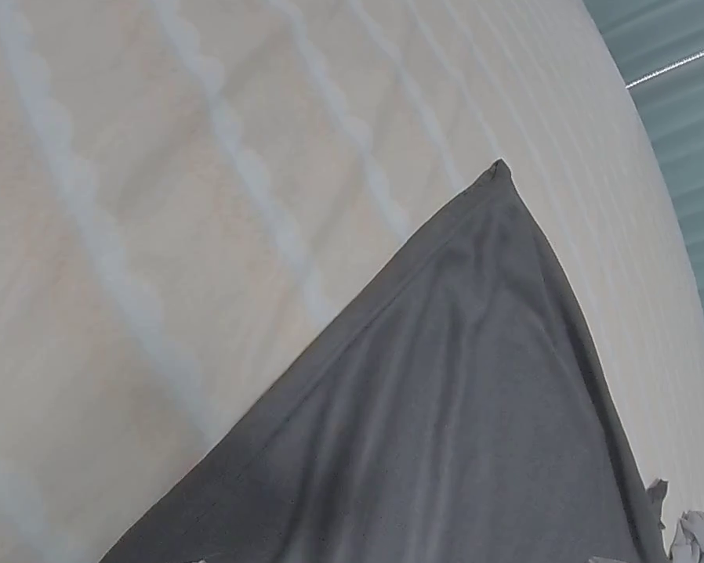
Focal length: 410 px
> Which of the spot at pixel (242, 194) and the spot at pixel (663, 428) is the camera farther from?
It's the spot at pixel (663, 428).
> Not the pixel distance, the real one: how far is the spot at pixel (663, 428) from the spot at pixel (284, 395) in m?
Best guess: 0.624 metres.
> How far from the camera would you say the spot at pixel (491, 142) is in m?
I'd say 0.339 metres.
